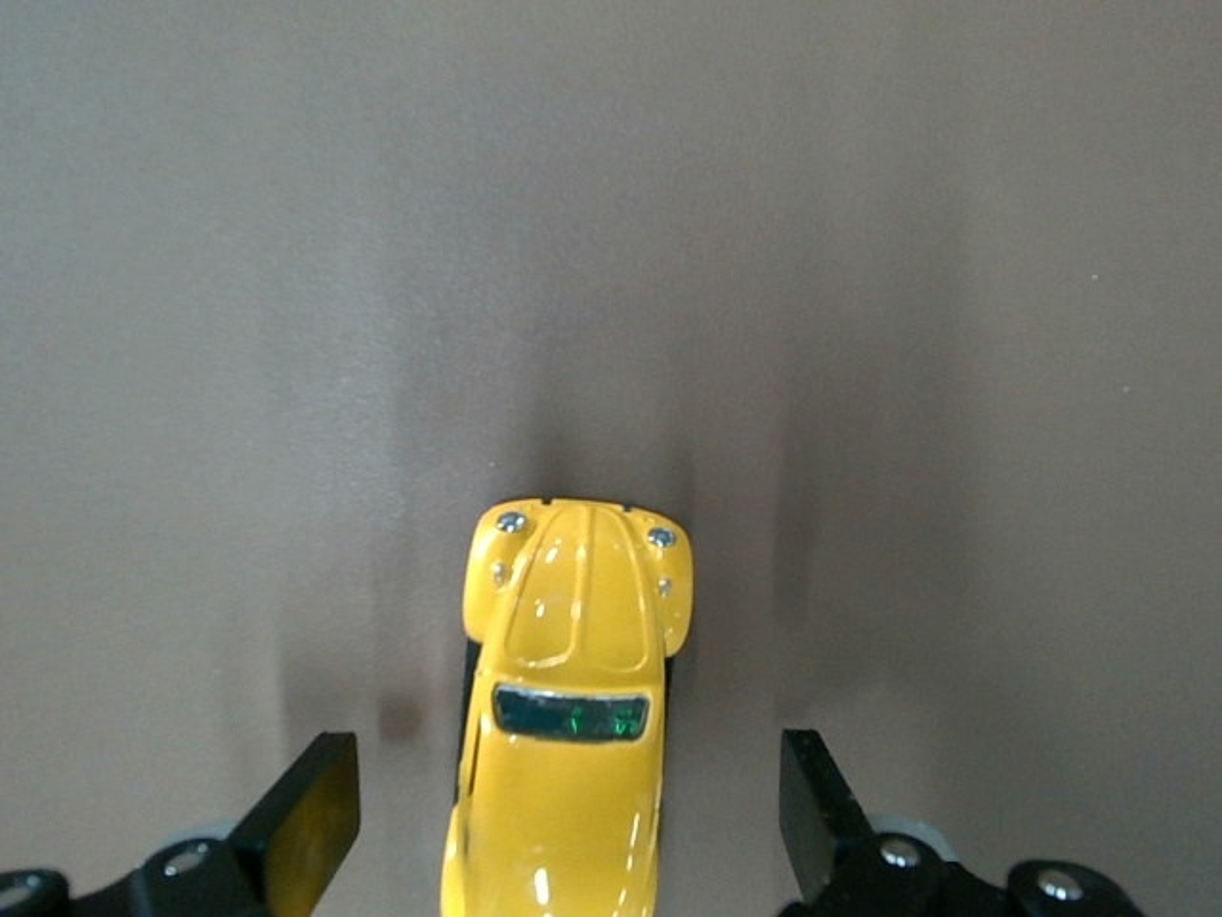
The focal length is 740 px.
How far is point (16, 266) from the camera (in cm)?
15.8
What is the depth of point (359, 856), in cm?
17.0
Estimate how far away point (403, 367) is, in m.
0.164
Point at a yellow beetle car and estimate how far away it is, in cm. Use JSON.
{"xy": [579, 583], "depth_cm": 14.5}
